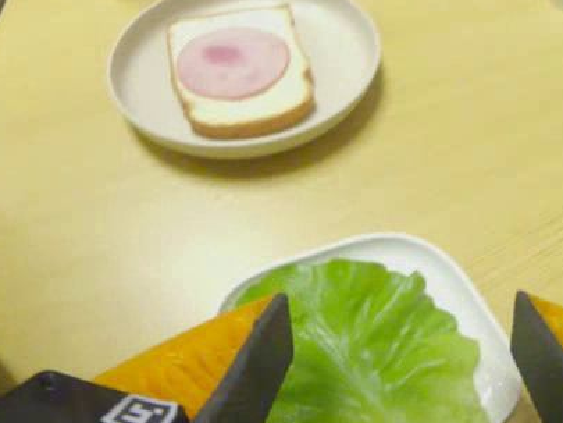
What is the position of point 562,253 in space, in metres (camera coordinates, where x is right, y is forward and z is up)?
(0.171, 0.246, -0.037)

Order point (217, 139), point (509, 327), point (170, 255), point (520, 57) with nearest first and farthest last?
point (509, 327) → point (170, 255) → point (217, 139) → point (520, 57)

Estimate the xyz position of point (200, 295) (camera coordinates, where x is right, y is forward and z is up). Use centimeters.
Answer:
(-4.7, 25.3, -5.5)

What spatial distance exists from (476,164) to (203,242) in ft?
0.61

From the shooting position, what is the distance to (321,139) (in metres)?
0.30

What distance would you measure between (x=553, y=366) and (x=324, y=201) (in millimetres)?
196

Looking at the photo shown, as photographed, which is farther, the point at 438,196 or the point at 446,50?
the point at 446,50

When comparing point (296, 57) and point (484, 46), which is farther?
point (484, 46)

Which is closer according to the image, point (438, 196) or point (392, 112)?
point (438, 196)

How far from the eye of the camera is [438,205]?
27.4 cm

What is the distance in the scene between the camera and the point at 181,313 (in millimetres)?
249

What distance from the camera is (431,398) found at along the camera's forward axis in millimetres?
189

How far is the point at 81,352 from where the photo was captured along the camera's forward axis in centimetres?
23.9

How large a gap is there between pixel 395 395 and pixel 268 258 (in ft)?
0.37

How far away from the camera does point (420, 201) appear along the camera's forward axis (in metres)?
0.28

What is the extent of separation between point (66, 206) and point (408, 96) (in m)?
0.27

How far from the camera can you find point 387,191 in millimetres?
282

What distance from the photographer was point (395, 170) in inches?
11.38

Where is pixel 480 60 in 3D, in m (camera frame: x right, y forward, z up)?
(0.165, 0.338, 0.146)

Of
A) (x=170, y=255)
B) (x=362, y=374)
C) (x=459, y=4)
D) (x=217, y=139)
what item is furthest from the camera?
(x=459, y=4)

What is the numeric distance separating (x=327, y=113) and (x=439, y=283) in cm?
14.9

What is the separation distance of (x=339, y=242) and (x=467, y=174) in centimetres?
10.8

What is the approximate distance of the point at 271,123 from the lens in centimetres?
29.0
